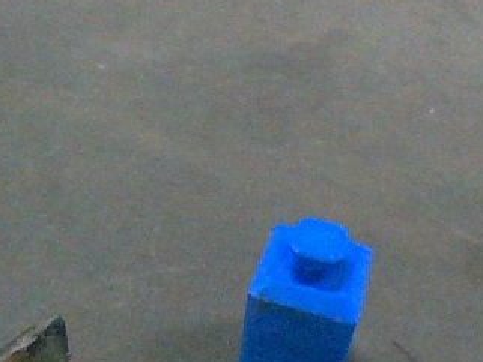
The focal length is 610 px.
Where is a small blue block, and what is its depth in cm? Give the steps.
Location: (306, 293)
Endpoints: (248, 294), (355, 326)
Size in pixels = sqrt((355 - 248)**2 + (326 - 294)**2) = 112 px
Actual size ~ 4.5 cm
Distance = focal length * actual size / size in pixels = 610 * 4.5 / 112 = 24.5 cm
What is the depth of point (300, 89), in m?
0.537
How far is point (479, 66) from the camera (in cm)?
61.5
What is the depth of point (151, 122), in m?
0.470
